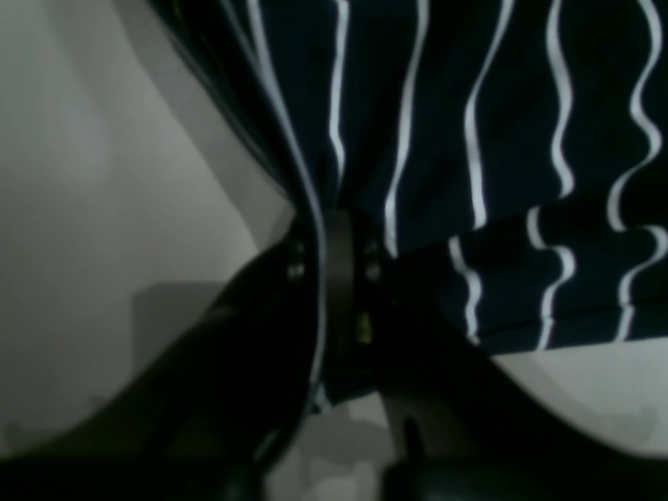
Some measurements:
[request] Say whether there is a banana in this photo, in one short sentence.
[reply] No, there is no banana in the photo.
[request] How far back from the lens is the table seen at (15,209), in inches? Just the number.
[reply] 5.0
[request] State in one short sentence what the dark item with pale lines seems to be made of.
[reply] It seems to be made of soft fabric.
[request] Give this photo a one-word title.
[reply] Stripes
